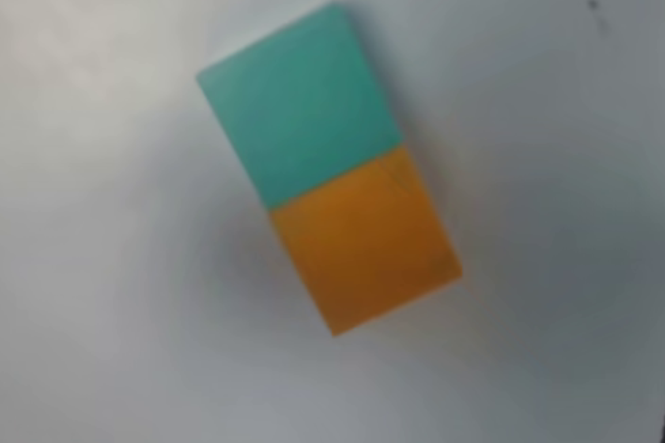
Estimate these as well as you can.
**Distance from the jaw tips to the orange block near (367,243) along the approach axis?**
Around 0.10 meters forward.

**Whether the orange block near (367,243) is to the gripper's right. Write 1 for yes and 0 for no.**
1

